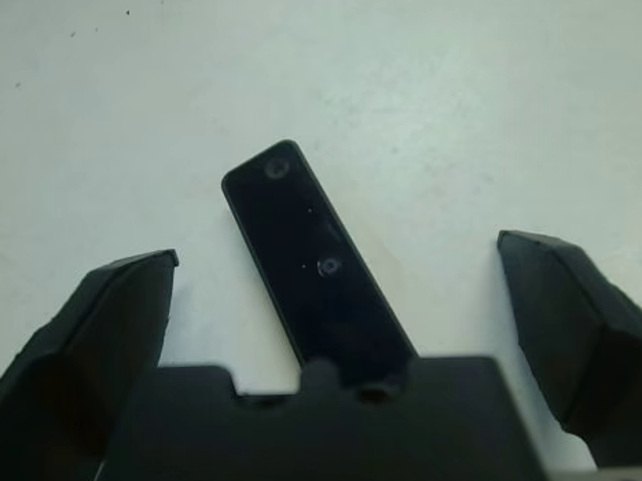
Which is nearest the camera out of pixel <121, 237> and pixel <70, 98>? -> Pixel <121, 237>
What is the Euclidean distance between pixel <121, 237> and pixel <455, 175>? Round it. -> 12cm
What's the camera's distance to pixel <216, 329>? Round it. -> 13cm
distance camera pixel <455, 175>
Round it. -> 13cm
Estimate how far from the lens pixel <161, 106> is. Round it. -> 17cm
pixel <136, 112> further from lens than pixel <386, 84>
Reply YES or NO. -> YES
